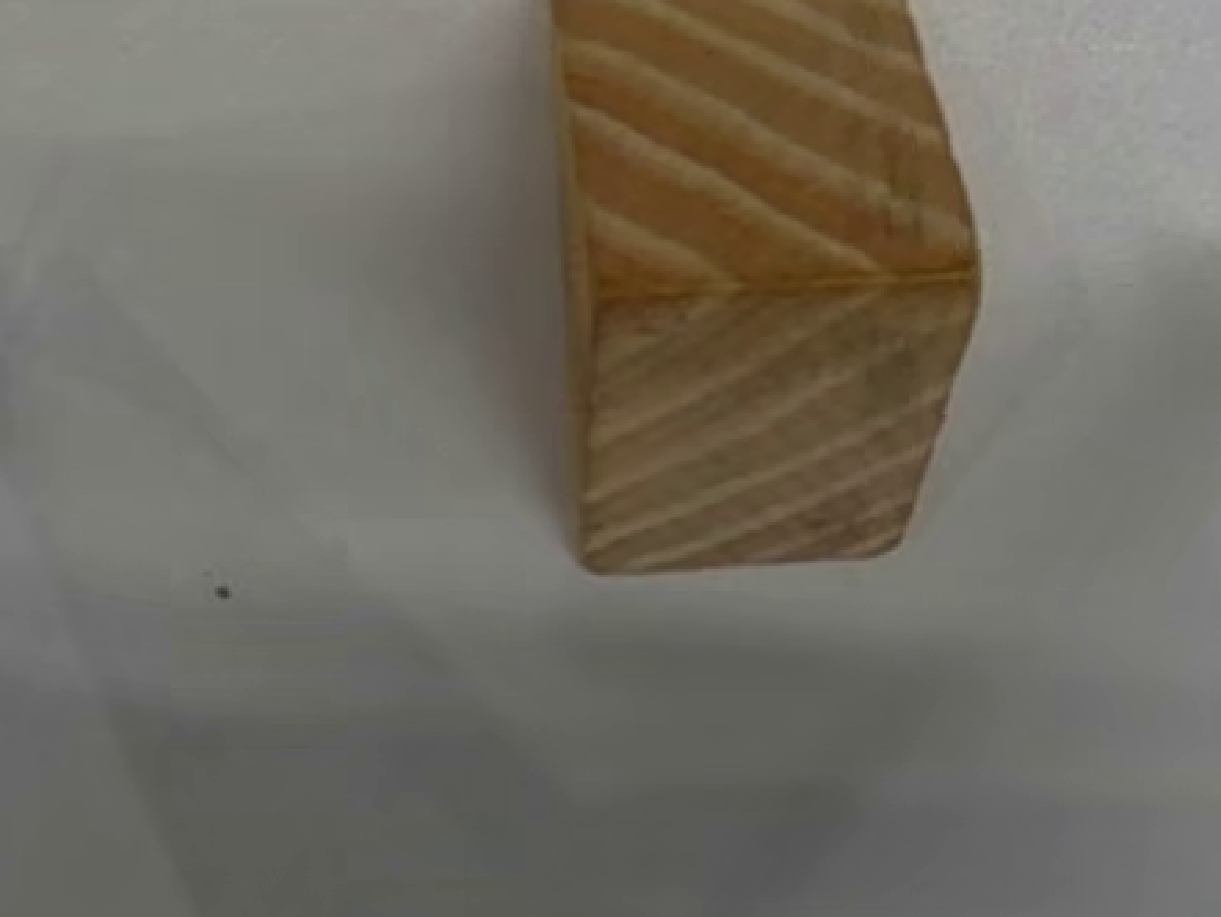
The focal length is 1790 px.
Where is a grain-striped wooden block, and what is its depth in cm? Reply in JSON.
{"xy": [763, 191], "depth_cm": 11.2}
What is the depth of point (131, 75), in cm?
12.8
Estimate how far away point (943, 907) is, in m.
0.142
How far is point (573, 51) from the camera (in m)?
0.120
